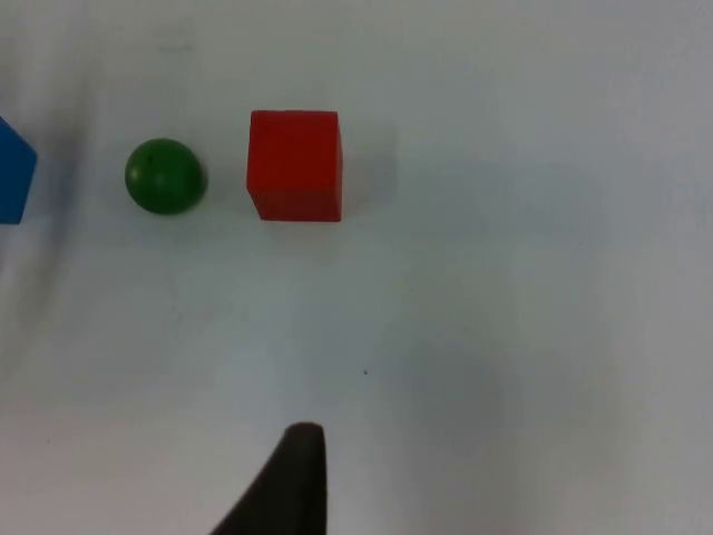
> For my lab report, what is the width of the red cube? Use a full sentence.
The real width of the red cube is roughly 50 millimetres.
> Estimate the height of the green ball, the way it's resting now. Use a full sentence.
The green ball stands 39 millimetres high.
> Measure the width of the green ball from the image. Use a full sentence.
The green ball measures 43 millimetres across.
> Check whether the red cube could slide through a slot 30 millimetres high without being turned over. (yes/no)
no
